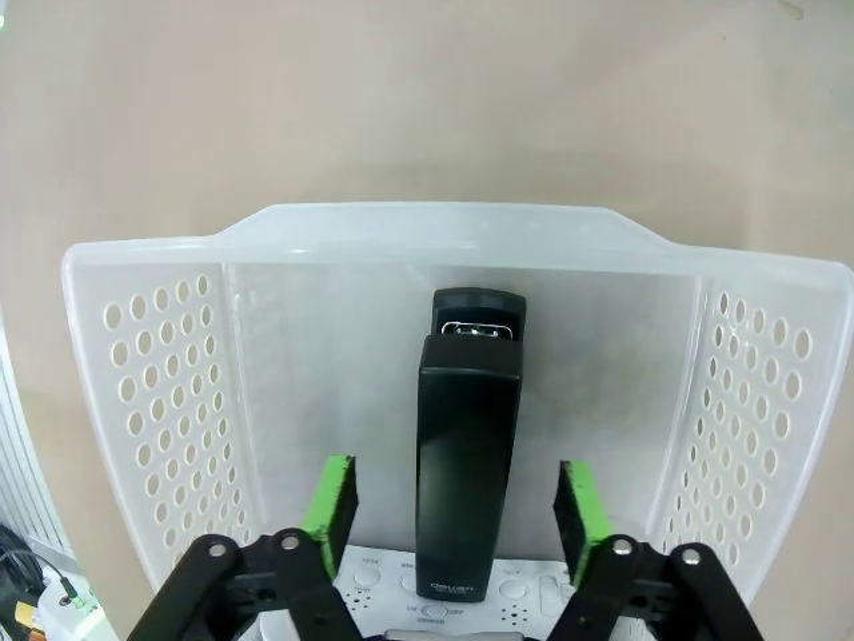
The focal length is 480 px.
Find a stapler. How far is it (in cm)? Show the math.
Position in the image: (467, 441)
Edge pixels: (416, 441), (513, 448)
Span in the image = √((513 − 416)² + (448 − 441)²) = 97 px
Physical span ≈ 3.0 cm
Distance = focal length × physical span / span in the image = 480 × 3.0 / 97 = 14.8 cm
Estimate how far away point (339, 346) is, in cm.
19.1
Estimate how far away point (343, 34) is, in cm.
15.8
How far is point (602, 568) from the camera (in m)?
0.090
